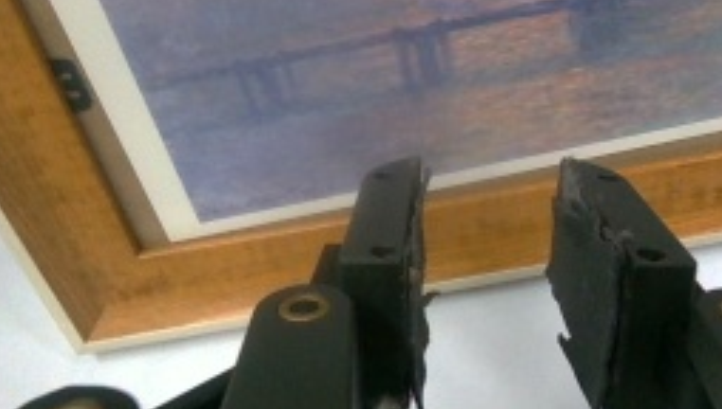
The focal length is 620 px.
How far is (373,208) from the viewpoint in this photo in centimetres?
9.3

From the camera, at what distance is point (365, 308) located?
79 mm

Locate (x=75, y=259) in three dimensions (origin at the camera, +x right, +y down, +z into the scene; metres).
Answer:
(-0.081, 0.016, 0.187)

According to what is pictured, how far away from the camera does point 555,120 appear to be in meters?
0.16

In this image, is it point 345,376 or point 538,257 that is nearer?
point 345,376

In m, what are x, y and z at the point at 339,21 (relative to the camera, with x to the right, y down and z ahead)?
(-0.005, -0.044, 0.149)

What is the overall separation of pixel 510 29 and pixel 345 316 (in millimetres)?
103

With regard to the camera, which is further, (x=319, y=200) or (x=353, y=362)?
(x=319, y=200)

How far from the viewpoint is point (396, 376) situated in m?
0.08

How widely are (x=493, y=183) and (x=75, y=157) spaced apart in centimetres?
11.2

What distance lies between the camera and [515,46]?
0.497 feet

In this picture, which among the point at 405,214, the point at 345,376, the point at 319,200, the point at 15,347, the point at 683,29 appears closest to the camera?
the point at 345,376

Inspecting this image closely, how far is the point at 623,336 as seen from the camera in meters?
0.08

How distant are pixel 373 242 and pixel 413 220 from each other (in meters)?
0.01

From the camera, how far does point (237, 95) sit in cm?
16.1

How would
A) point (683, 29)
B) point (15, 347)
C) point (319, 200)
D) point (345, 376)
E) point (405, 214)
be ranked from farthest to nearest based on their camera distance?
point (15, 347) → point (319, 200) → point (683, 29) → point (405, 214) → point (345, 376)

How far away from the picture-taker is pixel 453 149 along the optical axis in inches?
6.67

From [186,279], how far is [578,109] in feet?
0.41

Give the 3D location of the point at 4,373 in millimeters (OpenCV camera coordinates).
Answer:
(-110, 52, 206)

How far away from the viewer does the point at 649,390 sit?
0.08 m

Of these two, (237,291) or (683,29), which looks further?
(237,291)

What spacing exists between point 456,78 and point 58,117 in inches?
3.96

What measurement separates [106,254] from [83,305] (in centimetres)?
1.9
